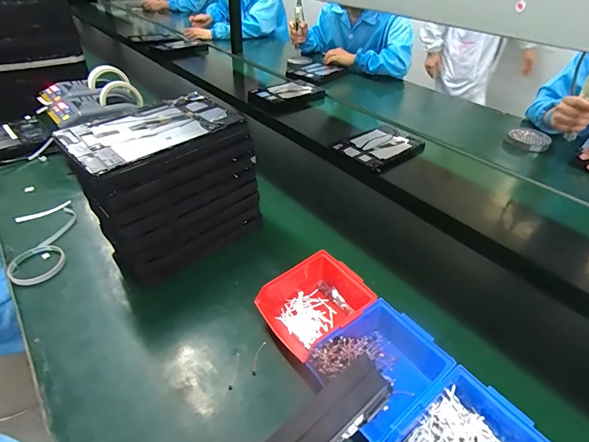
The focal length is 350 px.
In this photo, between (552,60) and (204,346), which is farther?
(552,60)

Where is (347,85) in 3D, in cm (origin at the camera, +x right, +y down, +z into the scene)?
(20.7, -53.6, 136.2)

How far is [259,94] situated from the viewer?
116.9 centimetres

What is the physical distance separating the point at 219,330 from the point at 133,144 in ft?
0.990

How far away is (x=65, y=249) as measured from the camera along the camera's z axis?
643 millimetres

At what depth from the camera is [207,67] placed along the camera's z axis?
178.9 centimetres

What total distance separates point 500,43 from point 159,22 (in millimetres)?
2075

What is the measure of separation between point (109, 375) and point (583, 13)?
1.969 feet

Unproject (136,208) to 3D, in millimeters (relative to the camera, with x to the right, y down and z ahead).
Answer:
(-221, -19, 489)

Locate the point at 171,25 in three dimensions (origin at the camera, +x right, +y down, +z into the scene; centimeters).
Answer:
(-83.3, -132.3, 233.0)

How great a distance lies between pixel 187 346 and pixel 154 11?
2.484 metres

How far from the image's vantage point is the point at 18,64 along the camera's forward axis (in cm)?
100.8

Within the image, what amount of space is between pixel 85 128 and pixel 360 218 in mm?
567

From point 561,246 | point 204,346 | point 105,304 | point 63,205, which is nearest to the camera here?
point 204,346

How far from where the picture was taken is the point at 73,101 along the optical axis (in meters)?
0.829

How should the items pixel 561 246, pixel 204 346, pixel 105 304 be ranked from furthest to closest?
1. pixel 561 246
2. pixel 105 304
3. pixel 204 346

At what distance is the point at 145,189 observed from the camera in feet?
1.581

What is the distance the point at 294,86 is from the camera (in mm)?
1253

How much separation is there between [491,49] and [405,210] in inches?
49.73

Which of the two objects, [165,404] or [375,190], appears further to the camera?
[375,190]

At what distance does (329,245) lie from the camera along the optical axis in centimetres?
64.9

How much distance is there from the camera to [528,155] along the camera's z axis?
0.979 metres

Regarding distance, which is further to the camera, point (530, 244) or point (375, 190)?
point (530, 244)
